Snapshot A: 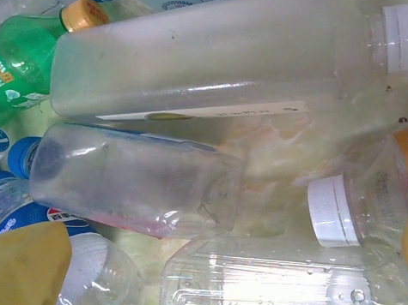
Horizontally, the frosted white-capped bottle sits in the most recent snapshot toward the right.
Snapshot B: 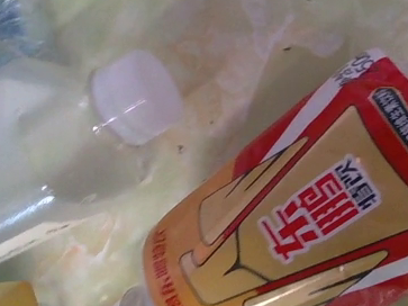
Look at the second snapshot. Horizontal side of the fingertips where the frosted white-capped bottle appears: left
